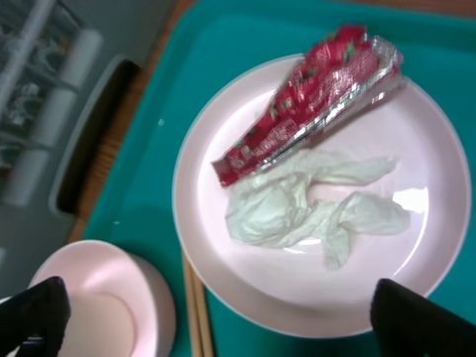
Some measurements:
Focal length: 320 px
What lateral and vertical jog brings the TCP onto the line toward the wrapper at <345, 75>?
Right 0.076 m, then up 0.047 m
